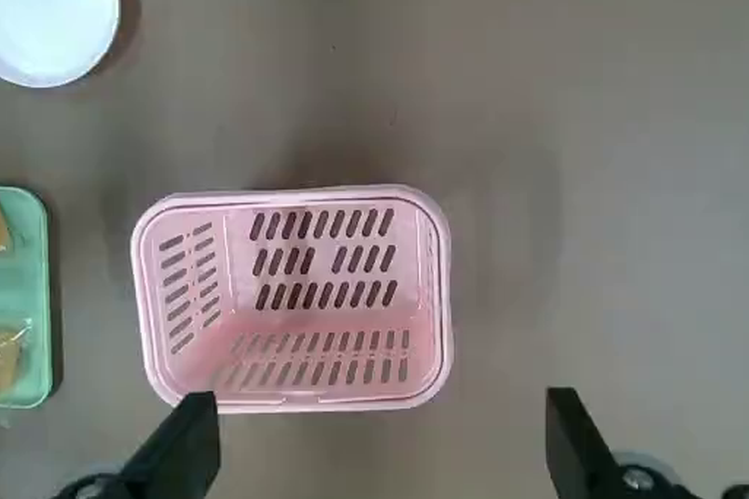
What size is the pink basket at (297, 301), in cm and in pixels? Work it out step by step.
Real size ~ 27.2 cm
Edges: (139, 305), (447, 295)
Size in the image = sqrt((447 - 139)**2 + (305 - 295)**2) = 308 px
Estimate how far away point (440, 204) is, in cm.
62.5
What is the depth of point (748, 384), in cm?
64.2
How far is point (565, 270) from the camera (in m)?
0.630
